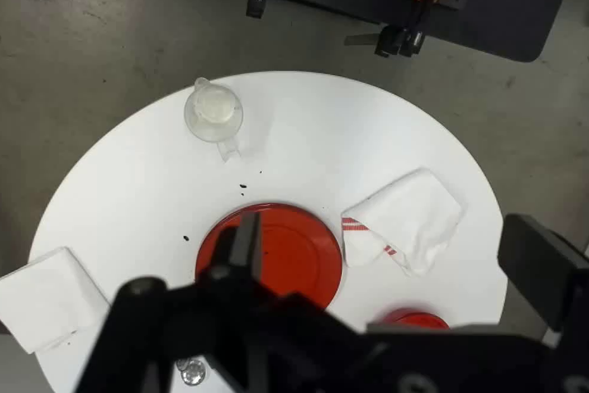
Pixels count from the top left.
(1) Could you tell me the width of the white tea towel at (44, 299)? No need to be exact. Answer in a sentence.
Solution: I'd estimate 7 inches.
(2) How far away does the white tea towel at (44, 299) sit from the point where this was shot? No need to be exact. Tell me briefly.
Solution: About 30 inches from the camera.
